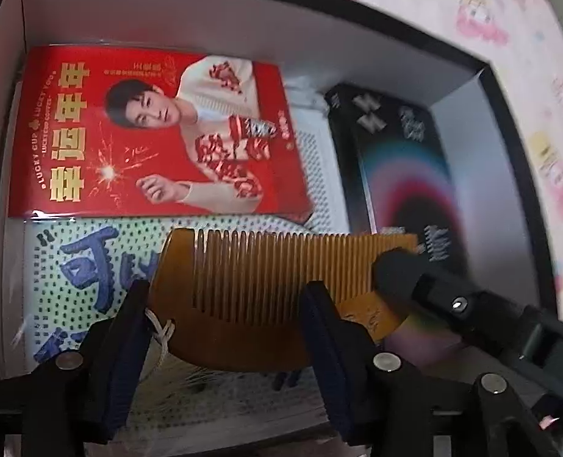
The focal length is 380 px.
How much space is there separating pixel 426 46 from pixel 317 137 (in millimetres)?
93

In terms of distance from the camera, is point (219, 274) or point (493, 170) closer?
point (219, 274)

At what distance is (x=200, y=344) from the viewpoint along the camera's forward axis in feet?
0.409

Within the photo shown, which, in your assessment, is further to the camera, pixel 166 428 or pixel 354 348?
pixel 166 428

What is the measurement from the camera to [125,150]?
0.495ft

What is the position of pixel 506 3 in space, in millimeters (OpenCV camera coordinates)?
(361, -322, 419)

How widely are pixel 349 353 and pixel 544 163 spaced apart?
0.376 m

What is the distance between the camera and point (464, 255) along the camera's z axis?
0.839 feet

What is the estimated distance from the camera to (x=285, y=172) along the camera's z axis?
0.187 metres

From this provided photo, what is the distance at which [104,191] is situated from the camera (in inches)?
5.63

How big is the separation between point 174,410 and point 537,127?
0.439 m

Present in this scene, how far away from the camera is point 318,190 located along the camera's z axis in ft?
0.650

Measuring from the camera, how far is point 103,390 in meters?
0.068

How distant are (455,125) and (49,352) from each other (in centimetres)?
29.9

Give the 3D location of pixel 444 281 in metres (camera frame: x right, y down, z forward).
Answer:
(0.061, 0.020, 0.129)

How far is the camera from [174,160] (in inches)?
6.33

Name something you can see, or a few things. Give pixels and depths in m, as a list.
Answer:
- brown wooden comb (276, 285): 0.134 m

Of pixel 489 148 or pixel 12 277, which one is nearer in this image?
pixel 12 277
